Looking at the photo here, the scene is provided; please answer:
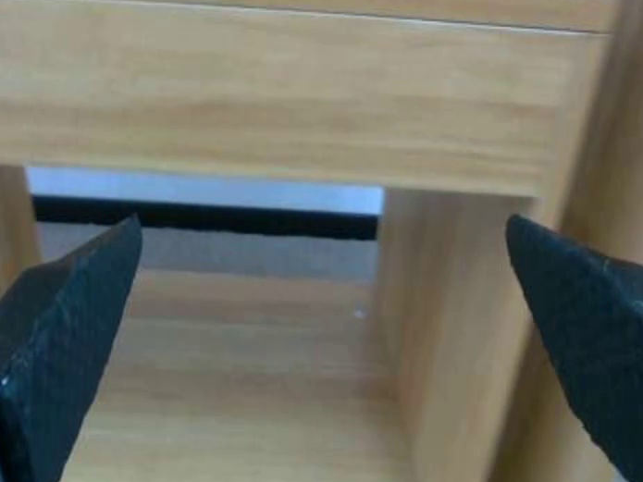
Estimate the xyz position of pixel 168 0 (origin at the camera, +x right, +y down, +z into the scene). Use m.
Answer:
(-0.086, -0.102, 0.244)

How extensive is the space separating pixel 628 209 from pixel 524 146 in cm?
13.4

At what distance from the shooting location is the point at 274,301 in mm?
736

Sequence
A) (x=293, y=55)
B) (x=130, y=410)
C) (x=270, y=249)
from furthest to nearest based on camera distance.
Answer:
1. (x=270, y=249)
2. (x=130, y=410)
3. (x=293, y=55)

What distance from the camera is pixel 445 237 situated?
18.93 inches

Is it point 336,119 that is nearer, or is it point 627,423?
point 627,423

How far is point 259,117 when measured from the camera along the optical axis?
0.892ft

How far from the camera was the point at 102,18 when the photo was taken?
0.245m

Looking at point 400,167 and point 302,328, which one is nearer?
point 400,167

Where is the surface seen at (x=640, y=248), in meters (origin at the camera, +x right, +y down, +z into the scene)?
(0.238, 0.004, 0.349)

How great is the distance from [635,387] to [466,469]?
1.163 ft

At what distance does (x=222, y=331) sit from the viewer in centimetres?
66.6

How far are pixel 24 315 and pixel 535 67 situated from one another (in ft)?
0.901

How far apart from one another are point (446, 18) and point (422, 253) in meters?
0.315

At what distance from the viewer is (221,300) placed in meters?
0.719

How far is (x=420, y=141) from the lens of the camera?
282 millimetres

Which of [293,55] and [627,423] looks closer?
[627,423]

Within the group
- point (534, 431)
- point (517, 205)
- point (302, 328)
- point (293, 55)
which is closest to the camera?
point (293, 55)

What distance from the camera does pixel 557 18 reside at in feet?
0.848

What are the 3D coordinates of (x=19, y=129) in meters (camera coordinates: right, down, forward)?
(-0.190, -0.052, 0.266)

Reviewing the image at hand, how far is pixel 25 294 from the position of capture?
0.276 feet

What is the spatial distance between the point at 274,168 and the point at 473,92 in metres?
0.125

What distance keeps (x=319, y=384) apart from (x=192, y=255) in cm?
43.4
